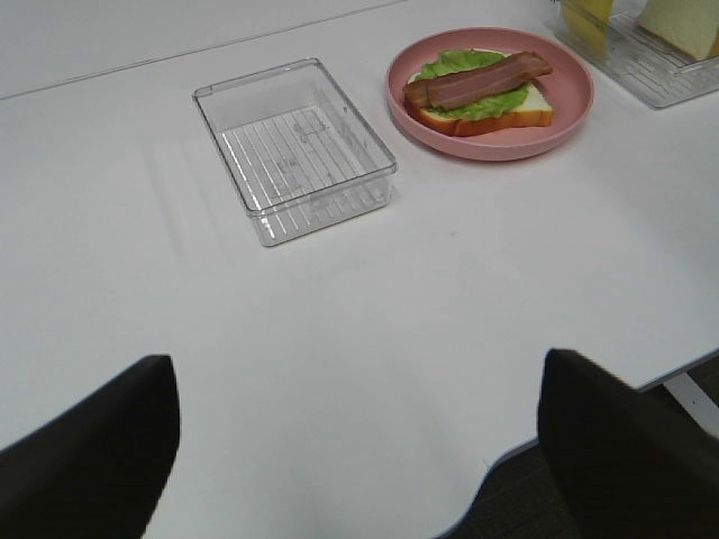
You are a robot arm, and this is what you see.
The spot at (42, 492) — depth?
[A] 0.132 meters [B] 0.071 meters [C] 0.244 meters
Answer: B
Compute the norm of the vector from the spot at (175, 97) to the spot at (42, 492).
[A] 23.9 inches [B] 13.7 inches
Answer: A
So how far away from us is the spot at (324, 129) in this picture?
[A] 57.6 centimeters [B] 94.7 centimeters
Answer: A
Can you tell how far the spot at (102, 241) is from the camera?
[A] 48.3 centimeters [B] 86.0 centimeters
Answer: A
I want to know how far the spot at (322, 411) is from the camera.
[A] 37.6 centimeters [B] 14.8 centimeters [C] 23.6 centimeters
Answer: A
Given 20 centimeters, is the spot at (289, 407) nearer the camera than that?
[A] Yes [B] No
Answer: B
